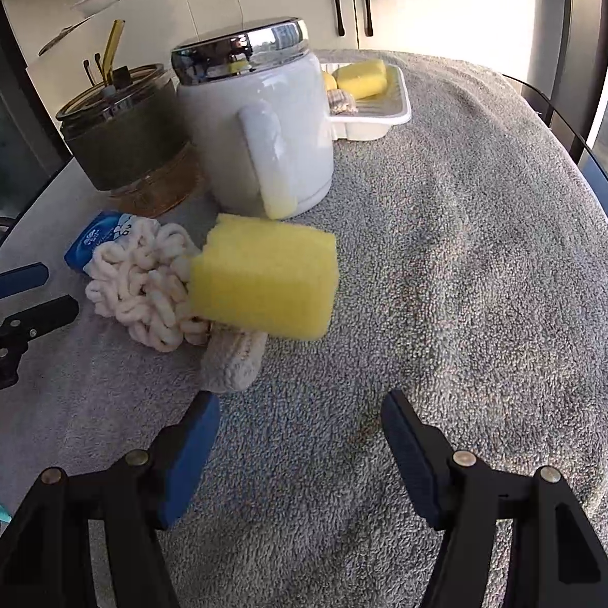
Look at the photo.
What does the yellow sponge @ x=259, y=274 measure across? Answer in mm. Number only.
52
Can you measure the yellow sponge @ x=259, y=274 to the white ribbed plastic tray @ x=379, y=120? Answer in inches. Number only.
6.8
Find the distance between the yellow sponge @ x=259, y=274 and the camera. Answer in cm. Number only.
10.7
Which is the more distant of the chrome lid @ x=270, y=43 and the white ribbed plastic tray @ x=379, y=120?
white ribbed plastic tray
